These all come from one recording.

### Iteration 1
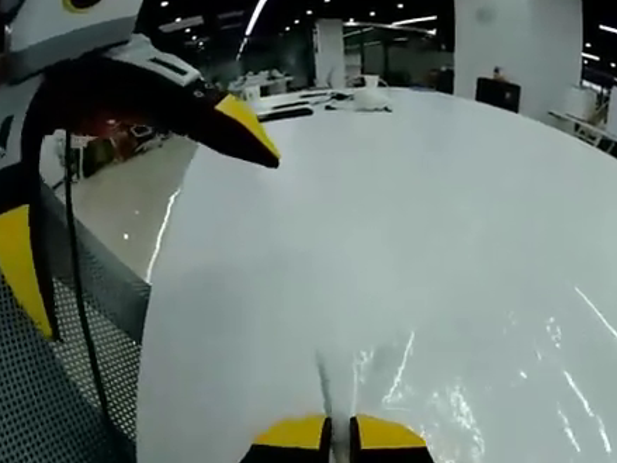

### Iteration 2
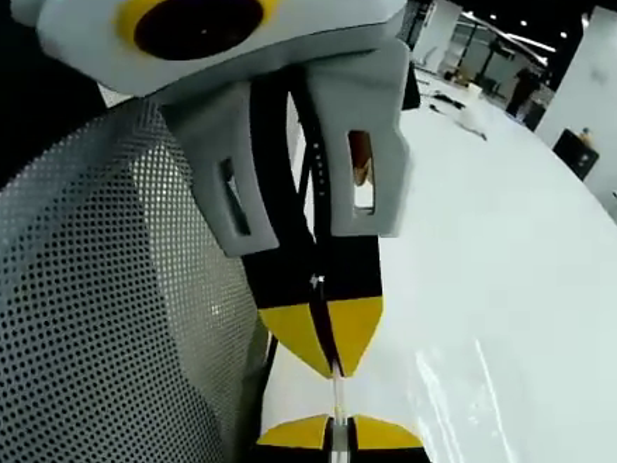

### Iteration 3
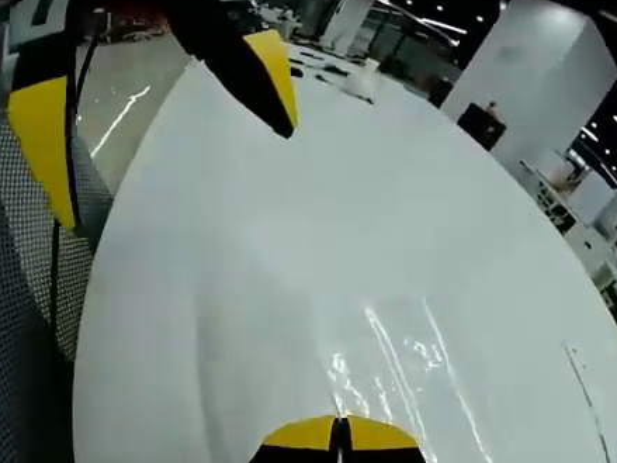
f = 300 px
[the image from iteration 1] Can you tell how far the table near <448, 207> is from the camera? 27.7 cm.
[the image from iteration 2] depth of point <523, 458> 14.3 cm.
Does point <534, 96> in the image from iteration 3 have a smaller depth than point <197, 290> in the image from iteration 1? No.
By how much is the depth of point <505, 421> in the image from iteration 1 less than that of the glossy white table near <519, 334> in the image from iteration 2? 14.5 cm.
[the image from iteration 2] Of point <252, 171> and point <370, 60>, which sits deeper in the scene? Point <252, 171>.
